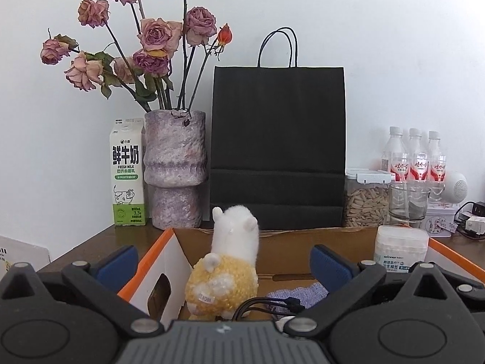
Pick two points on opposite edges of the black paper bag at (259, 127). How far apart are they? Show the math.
Real size ≈ 24.7 cm
Edges: (211, 126), (345, 130)
Apparent size = √((345 − 211)² + (130 − 126)²) = 134 px
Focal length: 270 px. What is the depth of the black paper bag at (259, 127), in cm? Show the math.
Depth = focal length × real size / apparent size = 270 × 24.7 / 134 = 49.8 cm
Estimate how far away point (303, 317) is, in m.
0.062
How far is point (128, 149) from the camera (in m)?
0.537
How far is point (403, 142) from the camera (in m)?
0.516
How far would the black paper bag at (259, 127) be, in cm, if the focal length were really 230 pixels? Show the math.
Depth = focal length × real size / apparent size = 230 × 24.7 / 134 = 42.4 cm
